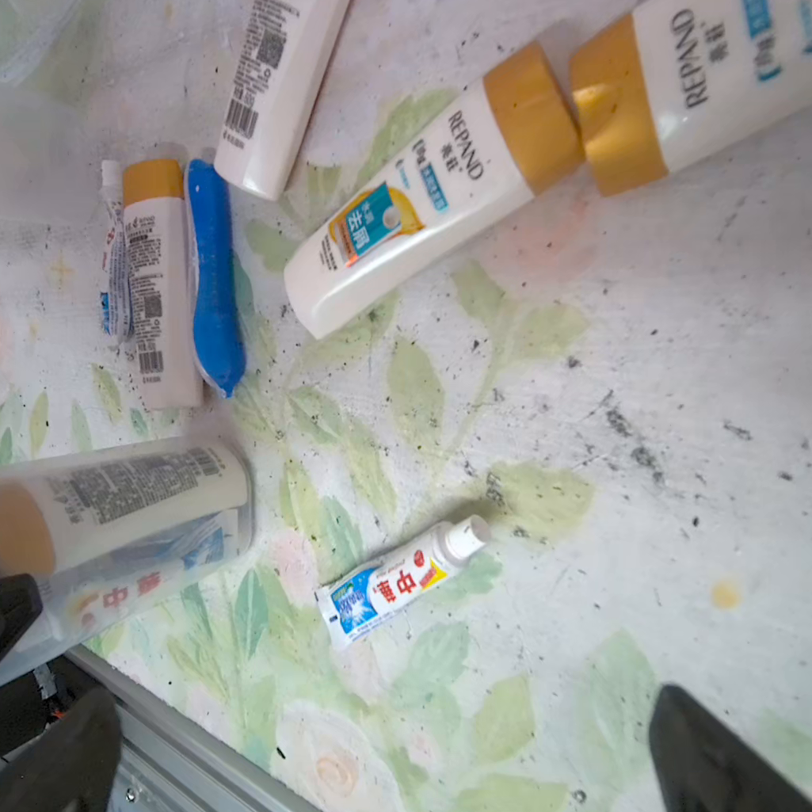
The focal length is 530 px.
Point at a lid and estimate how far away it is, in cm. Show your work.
Pixel: (524, 97)
Endpoints: (507, 59), (561, 178)
Apparent span = √((561 − 507)² + (178 − 59)²) = 131 px
Physical span ≈ 3.9 cm
Depth = focal length × physical span / apparent span = 530 × 3.9 / 131 = 15.8 cm
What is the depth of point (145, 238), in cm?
27.5
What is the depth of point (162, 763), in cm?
37.4
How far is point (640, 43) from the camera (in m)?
0.14
